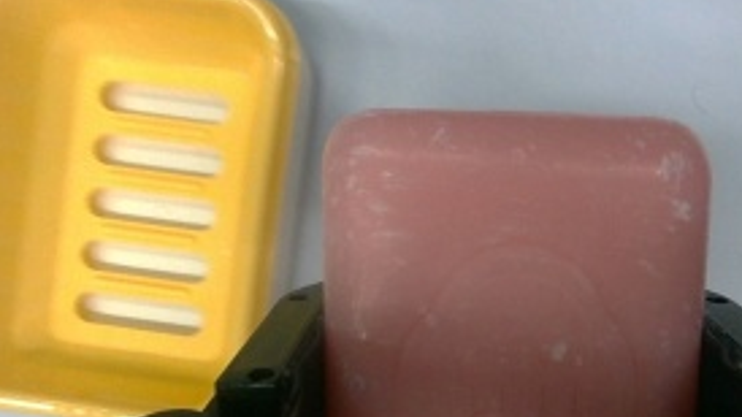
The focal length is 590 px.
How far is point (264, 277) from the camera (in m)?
0.168
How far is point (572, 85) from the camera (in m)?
0.199
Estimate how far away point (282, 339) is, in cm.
7.3
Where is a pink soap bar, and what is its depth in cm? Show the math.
Position in the image: (518, 220)
Edges: (329, 368), (697, 368)
Apparent size = 697 − 329 = 368 px
True size ≈ 4.5 cm
Distance = focal length × true size / apparent size = 590 × 4.5 / 368 = 7.2 cm
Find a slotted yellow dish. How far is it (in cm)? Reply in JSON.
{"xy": [131, 77], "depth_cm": 18.9}
